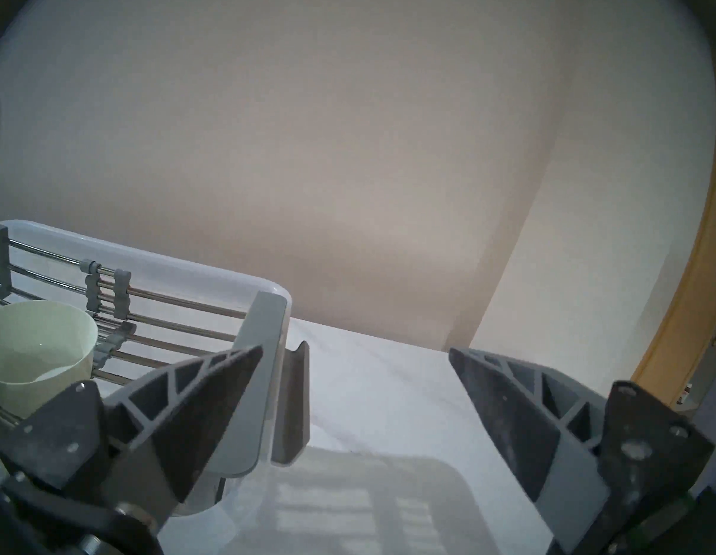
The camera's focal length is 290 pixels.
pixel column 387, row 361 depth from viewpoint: 0.710 m
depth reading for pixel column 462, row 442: 0.514 m
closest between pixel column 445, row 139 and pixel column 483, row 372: pixel column 483, row 372
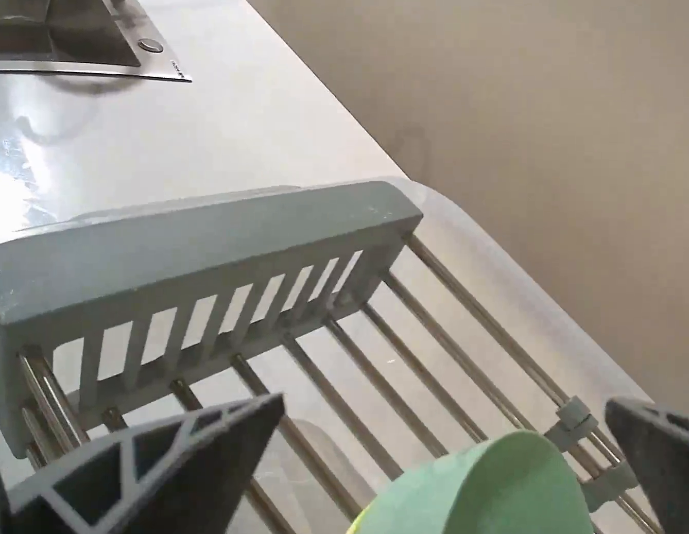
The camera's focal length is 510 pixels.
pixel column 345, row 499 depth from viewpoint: 0.240 m
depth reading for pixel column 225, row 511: 0.093 m
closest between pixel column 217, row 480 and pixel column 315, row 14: pixel column 217, row 480
